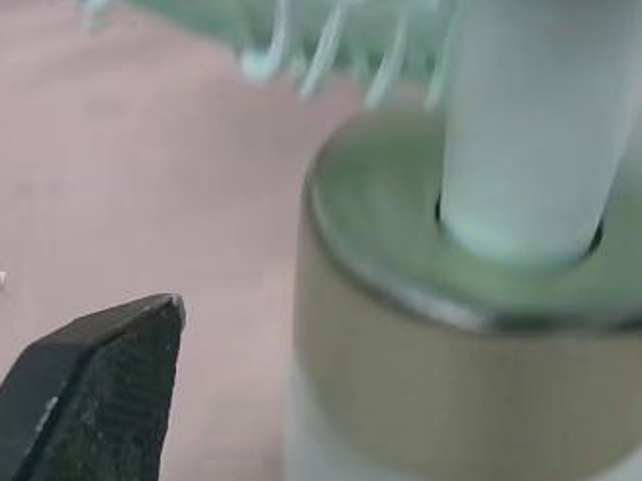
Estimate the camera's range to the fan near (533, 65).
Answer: 7.1 cm.
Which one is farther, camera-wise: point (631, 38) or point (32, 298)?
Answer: Point (32, 298).
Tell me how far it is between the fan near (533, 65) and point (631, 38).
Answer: 0.9 cm.
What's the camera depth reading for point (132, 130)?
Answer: 24.0 cm.
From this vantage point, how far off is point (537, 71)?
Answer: 7.1 cm.
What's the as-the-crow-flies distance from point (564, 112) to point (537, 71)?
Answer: 0.7 cm.
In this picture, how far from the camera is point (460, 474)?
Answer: 10.7 cm.
